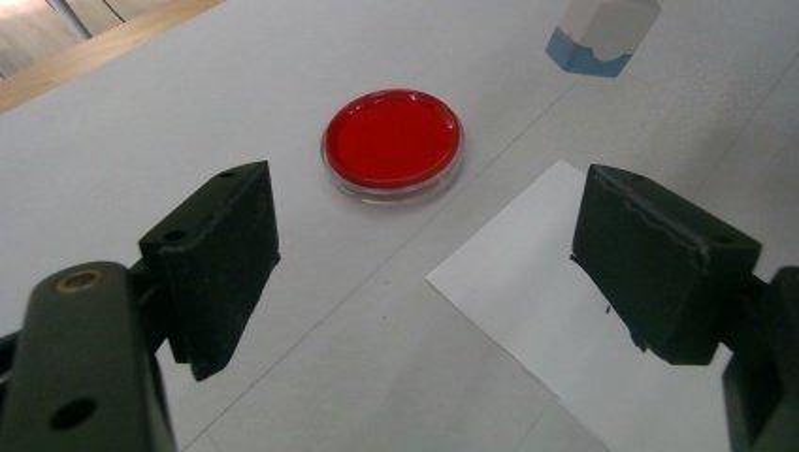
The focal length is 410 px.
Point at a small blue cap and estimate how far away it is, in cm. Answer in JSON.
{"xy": [575, 59], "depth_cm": 13.2}
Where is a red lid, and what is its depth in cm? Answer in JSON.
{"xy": [392, 136], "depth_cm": 23.0}
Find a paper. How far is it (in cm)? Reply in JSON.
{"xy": [647, 402], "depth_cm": 15.4}
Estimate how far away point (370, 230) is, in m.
0.210
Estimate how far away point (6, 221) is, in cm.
23.3
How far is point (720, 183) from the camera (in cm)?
20.9
